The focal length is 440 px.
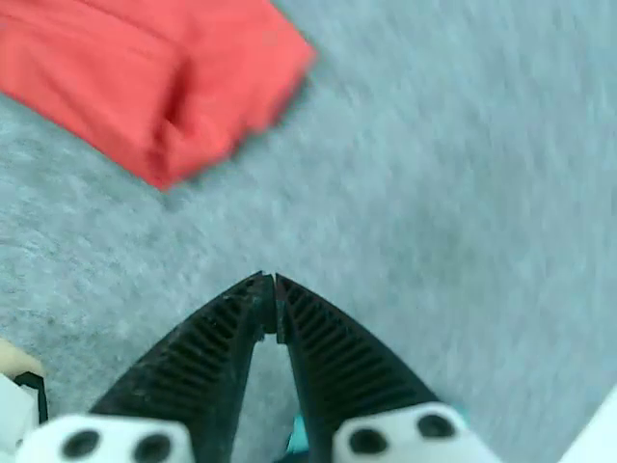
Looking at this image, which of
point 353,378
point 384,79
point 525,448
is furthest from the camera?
point 525,448

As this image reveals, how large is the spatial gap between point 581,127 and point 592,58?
1.92 inches

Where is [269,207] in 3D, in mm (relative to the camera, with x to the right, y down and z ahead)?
(-21, -12, 279)

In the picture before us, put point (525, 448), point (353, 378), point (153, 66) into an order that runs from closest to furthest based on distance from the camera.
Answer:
1. point (353, 378)
2. point (153, 66)
3. point (525, 448)

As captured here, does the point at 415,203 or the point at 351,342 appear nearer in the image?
the point at 351,342

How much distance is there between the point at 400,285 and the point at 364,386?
235 millimetres

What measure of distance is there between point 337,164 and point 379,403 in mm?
212

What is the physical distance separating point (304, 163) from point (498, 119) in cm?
14.2

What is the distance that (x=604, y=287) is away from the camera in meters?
0.37

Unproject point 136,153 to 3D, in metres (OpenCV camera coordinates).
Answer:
(-0.086, -0.037, 0.227)

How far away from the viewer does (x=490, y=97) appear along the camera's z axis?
0.30 m

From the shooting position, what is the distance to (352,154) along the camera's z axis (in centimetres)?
28.5

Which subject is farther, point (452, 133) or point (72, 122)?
point (452, 133)

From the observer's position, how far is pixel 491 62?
294 millimetres

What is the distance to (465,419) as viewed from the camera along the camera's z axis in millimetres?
362

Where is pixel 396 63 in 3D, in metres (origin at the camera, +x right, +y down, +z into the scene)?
(0.059, -0.103, 0.279)

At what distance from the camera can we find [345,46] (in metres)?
0.27

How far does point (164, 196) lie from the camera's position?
26.2cm

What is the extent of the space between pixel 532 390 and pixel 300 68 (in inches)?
12.87

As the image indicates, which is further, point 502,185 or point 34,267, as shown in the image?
point 502,185

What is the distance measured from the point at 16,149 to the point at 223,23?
0.13m

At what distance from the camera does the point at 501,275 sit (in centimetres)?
33.7

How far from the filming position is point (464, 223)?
0.32 metres
